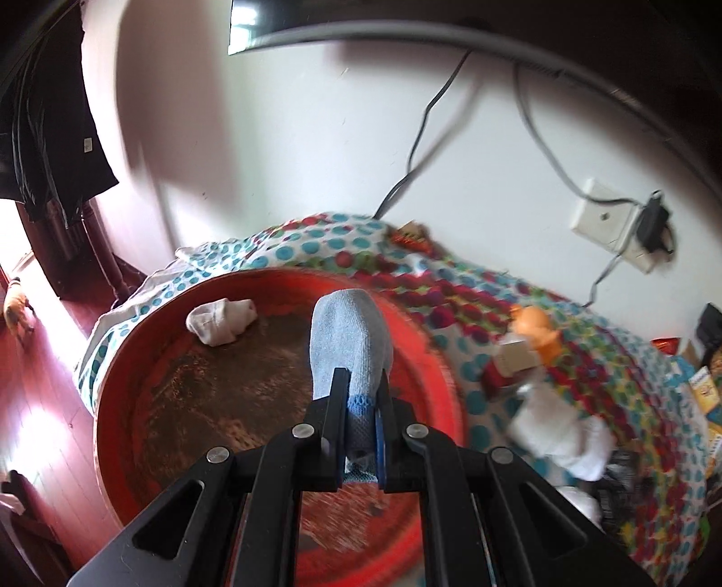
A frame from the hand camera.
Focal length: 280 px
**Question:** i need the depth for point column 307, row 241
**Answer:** 37.6 cm

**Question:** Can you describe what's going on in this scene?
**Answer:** A black gripper is holding a piece of light grey-blue fabric, probably a sock, over a large round red tray with a worn, brownish middle. A crumpled white cloth lies in the tray, and assorted items are scattered on the colourful cloth to the right. Behind them is a white wall with black cables and a power outlet.

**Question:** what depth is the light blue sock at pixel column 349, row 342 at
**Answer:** 12.7 cm

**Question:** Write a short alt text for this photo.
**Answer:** A robot-style gripper holds up a small piece of fabric above a big round tray on a cloth-covered surface.

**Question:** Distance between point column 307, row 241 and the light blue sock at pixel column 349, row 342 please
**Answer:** 28.0 cm

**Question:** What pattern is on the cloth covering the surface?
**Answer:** Multicoloured dots

